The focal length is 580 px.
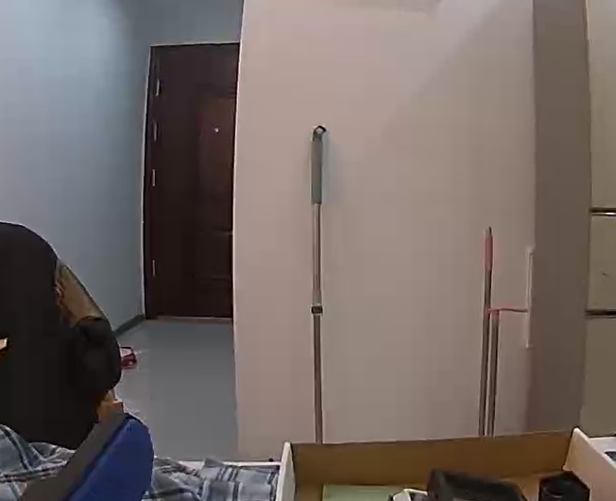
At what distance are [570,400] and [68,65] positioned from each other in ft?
10.033

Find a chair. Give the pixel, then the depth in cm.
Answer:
(0, 328), 133.7 cm

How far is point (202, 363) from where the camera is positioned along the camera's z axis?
335.5 centimetres

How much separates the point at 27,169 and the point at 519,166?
2.321 meters

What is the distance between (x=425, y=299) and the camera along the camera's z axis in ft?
5.782

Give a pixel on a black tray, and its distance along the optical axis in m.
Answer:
(477, 498), 0.359 m

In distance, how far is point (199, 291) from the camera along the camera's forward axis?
4491 mm

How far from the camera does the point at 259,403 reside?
182.8 cm

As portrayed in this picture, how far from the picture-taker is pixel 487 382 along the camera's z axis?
5.042ft

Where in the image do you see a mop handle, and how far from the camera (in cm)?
(316, 288), 177.1 cm

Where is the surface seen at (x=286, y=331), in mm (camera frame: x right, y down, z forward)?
(-68, 251, 1803)

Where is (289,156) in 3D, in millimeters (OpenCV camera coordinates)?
(-60, -288, 1777)

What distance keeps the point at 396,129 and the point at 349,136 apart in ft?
0.482

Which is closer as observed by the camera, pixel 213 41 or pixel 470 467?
pixel 470 467

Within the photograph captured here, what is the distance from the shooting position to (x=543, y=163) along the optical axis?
1.628 metres

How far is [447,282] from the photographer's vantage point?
1.755m

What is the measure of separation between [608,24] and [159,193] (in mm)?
3787

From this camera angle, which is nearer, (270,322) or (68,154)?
(270,322)

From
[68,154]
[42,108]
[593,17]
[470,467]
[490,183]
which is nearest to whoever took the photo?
[470,467]

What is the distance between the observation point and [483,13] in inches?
66.96
